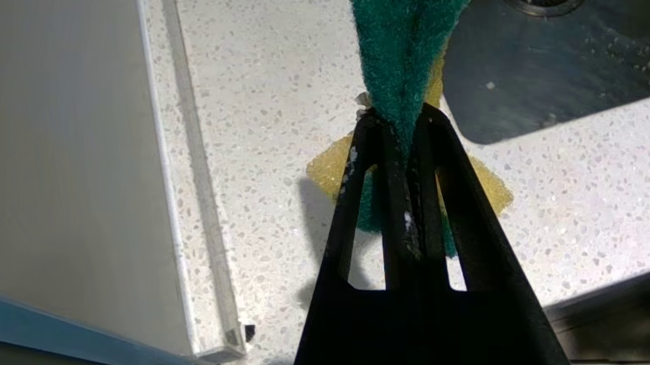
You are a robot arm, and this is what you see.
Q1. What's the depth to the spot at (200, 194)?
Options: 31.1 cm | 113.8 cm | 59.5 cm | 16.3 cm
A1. 31.1 cm

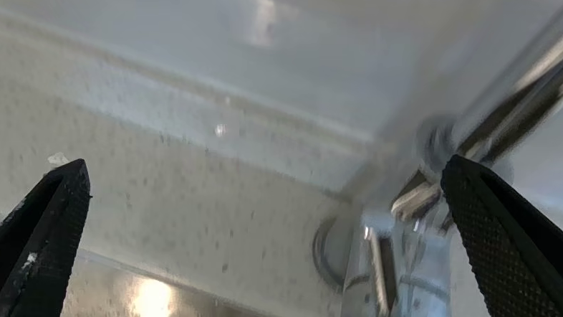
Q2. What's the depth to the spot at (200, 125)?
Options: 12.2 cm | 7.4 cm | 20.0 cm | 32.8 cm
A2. 32.8 cm

